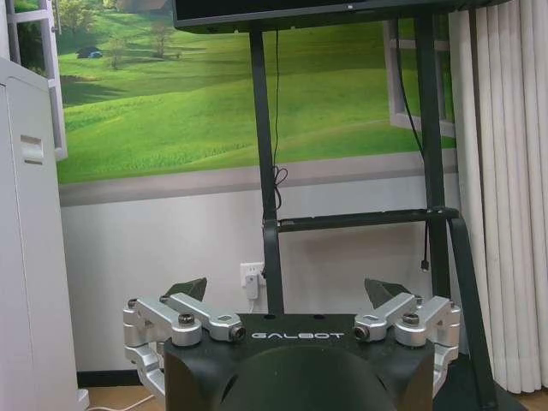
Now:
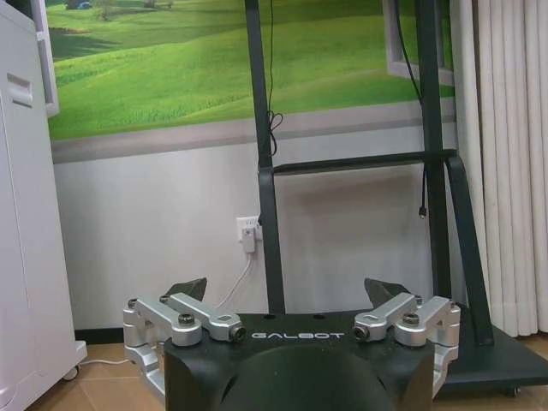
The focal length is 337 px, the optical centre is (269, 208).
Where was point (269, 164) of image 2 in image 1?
[274, 217]
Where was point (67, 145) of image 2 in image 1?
[74, 189]
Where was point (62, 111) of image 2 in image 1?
[71, 156]
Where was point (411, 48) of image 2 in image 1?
[413, 101]
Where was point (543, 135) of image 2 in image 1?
[543, 192]
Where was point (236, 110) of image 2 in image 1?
[241, 157]
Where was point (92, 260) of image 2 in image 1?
[97, 302]
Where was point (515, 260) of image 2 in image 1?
[518, 315]
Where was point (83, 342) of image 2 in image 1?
[85, 391]
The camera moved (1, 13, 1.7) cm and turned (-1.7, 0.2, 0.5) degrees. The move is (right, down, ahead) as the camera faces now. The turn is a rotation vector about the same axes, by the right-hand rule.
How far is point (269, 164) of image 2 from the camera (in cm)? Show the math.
Same point in image 1: (274, 217)
Lens distortion: small
With the camera's turn undone = (274, 217) rotated by (1.7, -0.2, -0.5) degrees = (273, 207)
Disparity in y = 207 - 164 = 43 px
Pixels from centre = 207 - 208 = -1 px
Depth = (focal length * move down - pixels from centre * move ahead) / disparity = (337 * 13 - (-1) * 1.7) / 43 = (4381 - (-1.7)) / 43 = 4382.7 / 43 = 101.9 cm
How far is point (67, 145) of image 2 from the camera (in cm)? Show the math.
Same point in image 1: (74, 189)
Lens distortion: small
With the camera's turn undone = (74, 189) rotated by (1.7, -0.2, -0.5) degrees = (72, 181)
Disparity in y = 181 - 145 = 36 px
Pixels from centre = 181 - 208 = -27 px
Depth = (focal length * move down - pixels from centre * move ahead) / disparity = (337 * 13 - (-27) * 1.7) / 36 = (4381 - (-45.9)) / 36 = 4426.9 / 36 = 123.0 cm
